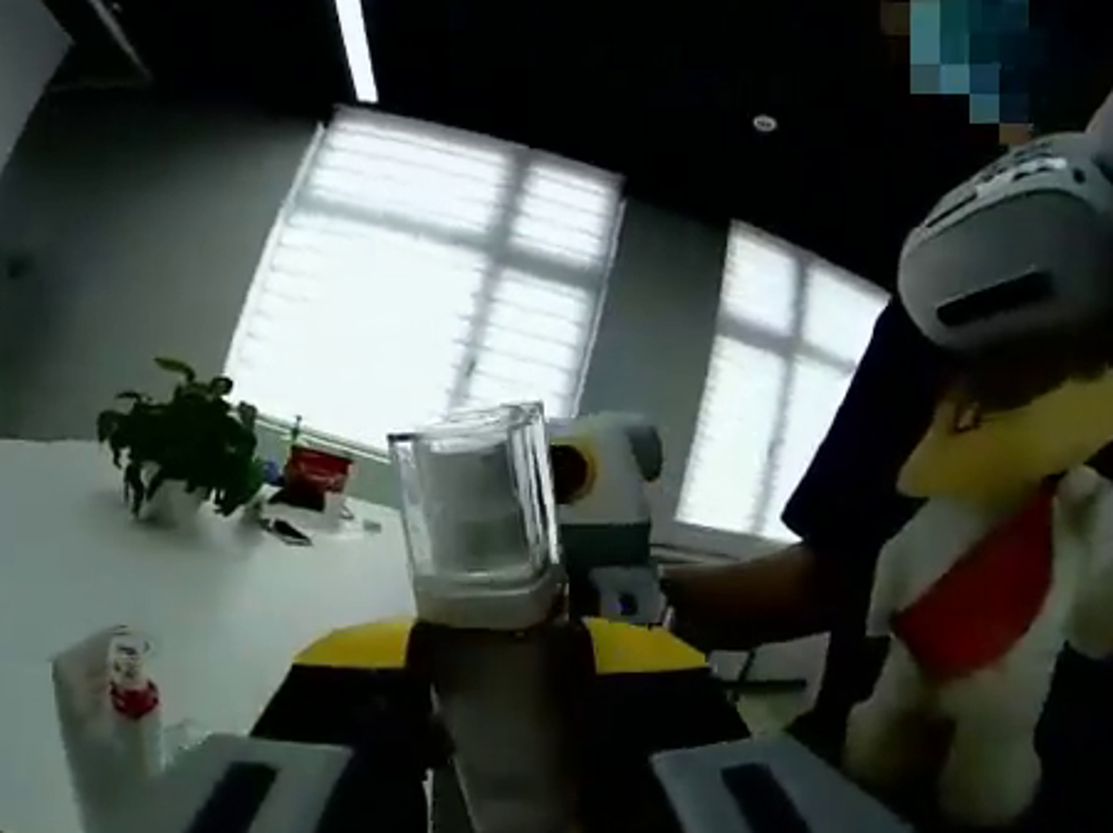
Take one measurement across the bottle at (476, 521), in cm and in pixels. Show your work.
Physical size ≈ 2.8 cm
Opposite edges: (403, 532), (555, 511)
Size in the image = sqrt((555 - 403)^2 + (532 - 511)^2) = 153 px
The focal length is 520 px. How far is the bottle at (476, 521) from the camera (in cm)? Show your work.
Distance = focal length * physical size / size in the image = 520 * 2.8 / 153 = 9.5 cm
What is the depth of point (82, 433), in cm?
217.6
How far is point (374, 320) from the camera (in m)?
2.584
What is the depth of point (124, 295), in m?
2.298
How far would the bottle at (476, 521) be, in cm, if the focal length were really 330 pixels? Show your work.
Distance = focal length * physical size / size in the image = 330 * 2.8 / 153 = 6.0 cm
